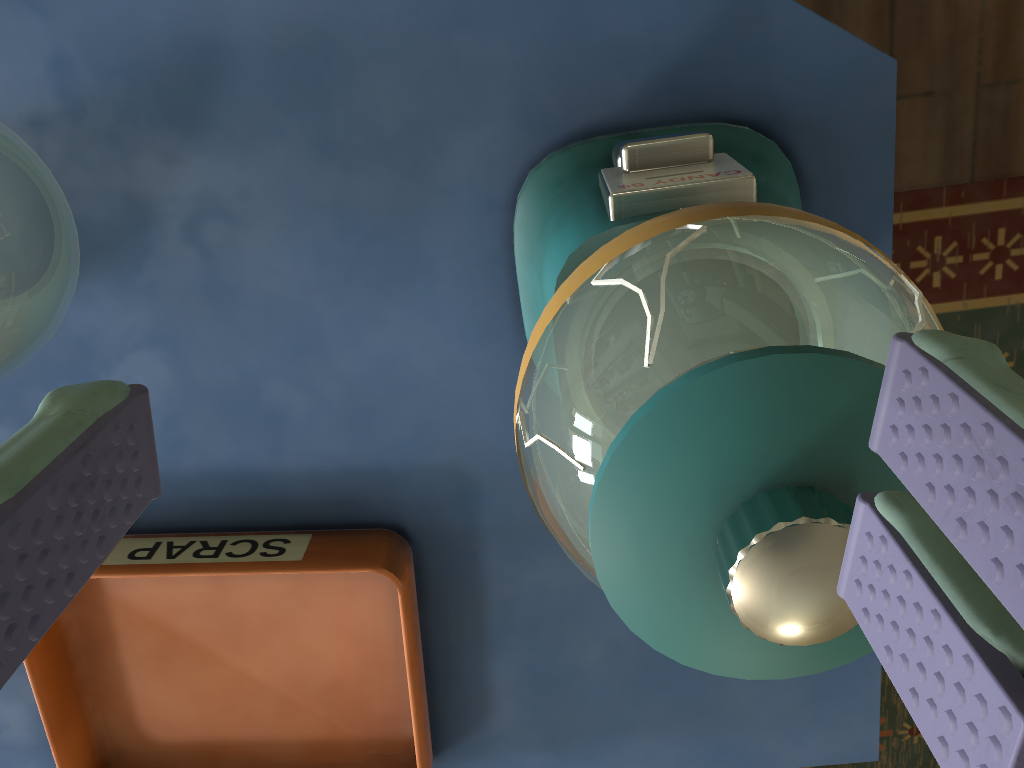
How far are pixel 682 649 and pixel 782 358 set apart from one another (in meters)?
0.077

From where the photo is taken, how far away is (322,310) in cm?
42.4

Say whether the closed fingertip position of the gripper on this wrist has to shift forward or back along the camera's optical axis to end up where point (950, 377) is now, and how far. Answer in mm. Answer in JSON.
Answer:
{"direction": "back", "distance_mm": 19}

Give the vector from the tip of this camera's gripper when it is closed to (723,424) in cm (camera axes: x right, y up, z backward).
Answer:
(4.6, 0.4, -6.3)

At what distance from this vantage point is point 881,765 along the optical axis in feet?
5.356

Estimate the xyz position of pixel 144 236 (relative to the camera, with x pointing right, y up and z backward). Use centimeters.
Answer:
(-16.9, 6.8, -41.2)

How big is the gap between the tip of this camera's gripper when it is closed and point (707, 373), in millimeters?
78

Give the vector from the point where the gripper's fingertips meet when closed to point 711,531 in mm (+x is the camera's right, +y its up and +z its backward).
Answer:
(45, -20, -70)

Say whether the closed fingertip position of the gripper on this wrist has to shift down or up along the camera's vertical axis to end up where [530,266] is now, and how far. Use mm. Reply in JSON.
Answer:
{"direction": "up", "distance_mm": 64}

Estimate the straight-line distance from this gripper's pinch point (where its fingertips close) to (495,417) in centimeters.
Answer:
31.4

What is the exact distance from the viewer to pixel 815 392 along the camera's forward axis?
0.191 meters

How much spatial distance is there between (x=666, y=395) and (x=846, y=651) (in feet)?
0.268

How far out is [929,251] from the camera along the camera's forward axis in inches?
49.74

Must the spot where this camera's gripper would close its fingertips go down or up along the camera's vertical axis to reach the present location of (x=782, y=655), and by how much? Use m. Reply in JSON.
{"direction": "down", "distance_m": 0.053}

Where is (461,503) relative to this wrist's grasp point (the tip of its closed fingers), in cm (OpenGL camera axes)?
(-2.6, -4.9, -33.3)

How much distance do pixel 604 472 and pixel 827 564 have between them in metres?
0.051

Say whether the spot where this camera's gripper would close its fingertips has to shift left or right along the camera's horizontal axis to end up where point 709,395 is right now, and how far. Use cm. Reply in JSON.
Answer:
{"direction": "right", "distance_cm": 4.3}

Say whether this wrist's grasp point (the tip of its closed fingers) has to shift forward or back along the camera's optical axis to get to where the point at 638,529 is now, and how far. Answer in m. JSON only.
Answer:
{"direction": "forward", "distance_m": 0.073}

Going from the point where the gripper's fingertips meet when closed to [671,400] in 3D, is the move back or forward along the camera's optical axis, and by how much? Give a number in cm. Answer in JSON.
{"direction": "forward", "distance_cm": 6.5}

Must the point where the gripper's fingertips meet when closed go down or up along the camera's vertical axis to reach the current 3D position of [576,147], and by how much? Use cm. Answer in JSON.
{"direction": "up", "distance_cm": 11.4}
